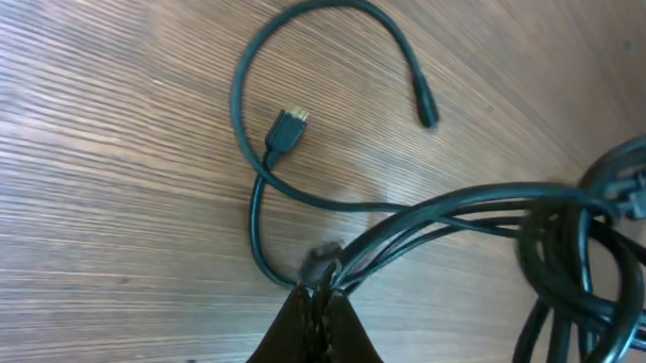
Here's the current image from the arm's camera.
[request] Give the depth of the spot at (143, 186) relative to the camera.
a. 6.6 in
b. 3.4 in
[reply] a. 6.6 in
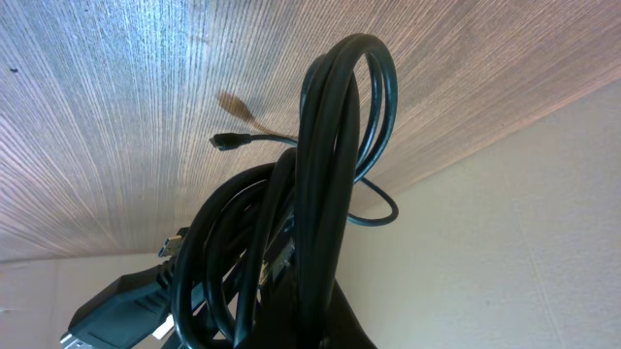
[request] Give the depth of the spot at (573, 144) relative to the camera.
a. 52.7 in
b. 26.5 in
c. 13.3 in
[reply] c. 13.3 in
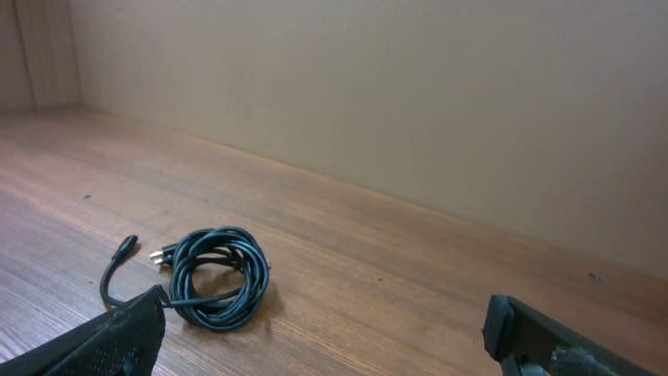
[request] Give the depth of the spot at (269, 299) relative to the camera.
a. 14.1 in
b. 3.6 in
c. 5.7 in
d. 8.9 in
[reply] a. 14.1 in
